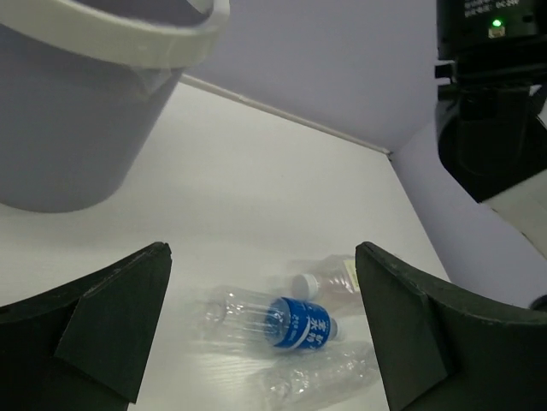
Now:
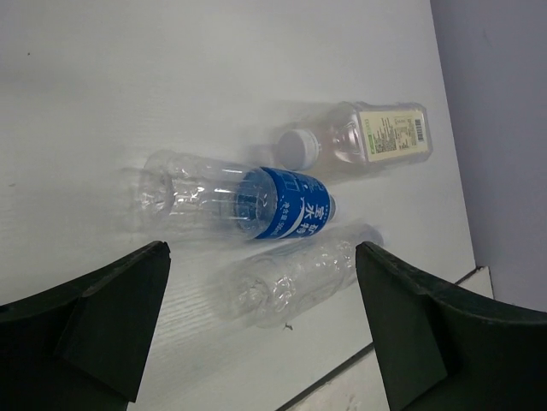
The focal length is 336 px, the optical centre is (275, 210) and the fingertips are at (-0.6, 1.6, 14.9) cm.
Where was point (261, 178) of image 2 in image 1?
[279, 303]
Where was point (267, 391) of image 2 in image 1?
out of view
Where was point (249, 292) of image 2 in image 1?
[276, 387]
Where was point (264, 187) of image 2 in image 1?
[281, 307]
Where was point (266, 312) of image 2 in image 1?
[289, 401]
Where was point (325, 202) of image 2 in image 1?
[325, 318]
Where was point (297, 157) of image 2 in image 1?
[304, 292]
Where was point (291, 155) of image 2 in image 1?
[301, 291]
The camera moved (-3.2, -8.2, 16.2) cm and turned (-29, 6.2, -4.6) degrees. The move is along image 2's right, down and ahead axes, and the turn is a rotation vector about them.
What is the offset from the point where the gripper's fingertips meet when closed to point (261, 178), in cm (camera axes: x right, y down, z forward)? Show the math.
In image 1: (279, 303)
Lens distortion: small
With the camera's turn undone = (279, 303) rotated by (29, -6.2, 4.6) degrees = (241, 128)
Shift in y = 128 − 178 = -50 px
Pixels from centre = 128 − 210 = -82 px
Depth = (focal length × move down − pixels from centre × move ahead) / shift = (336 × (-8.2) − (-82) × 16.2) / (-50) = (-2755.2 − (-1328.4)) / (-50) = -1426.8 / (-50) = 28.5 cm
Right of the camera = (x − centre x) × depth / focal length = (261 − 275) × 28.5 / 336 = -1.2 cm
Down from the camera = (y − centre y) × depth / focal length = (178 − 210) × 28.5 / 336 = -2.7 cm
Offset = (right, down, depth) − fingertips = (-1.2, -2.7, 28.5) − (-0.6, 1.6, 14.9) = (-0.6, -4.3, 13.6) cm
Between the fingers? no
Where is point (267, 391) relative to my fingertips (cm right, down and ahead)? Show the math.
In image 1: out of view, so can't triangulate
Estimated depth ≈ 32.3 cm
Right of the camera ≈ -0.8 cm
Down from the camera ≈ 17.6 cm
Offset = (right, down, depth) − fingertips = (-0.8, 17.6, 32.3) − (-0.6, 1.6, 14.9) = (-0.2, 16.0, 17.4) cm
Between the fingers? no
